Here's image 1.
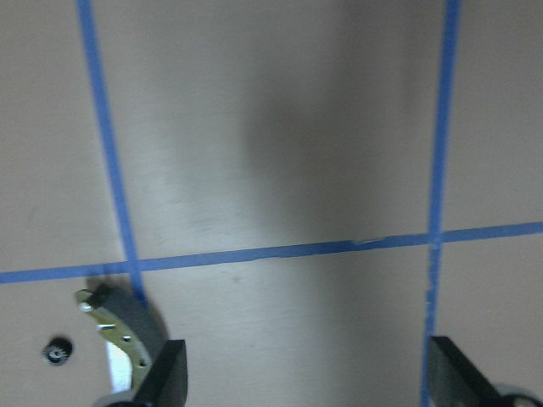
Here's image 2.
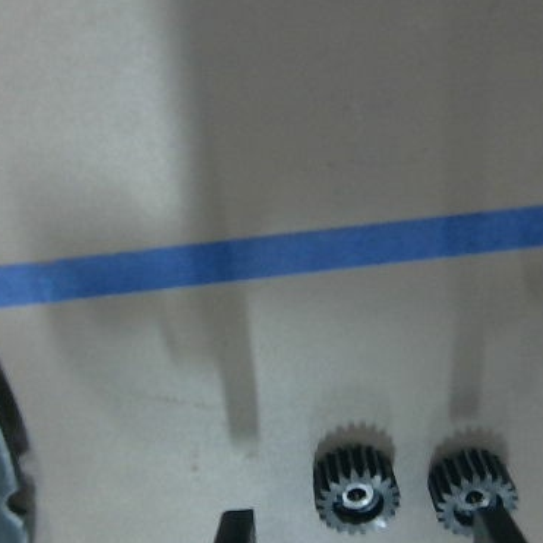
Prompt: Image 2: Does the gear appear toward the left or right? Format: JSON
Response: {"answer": "right"}

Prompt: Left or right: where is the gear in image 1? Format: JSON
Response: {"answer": "left"}

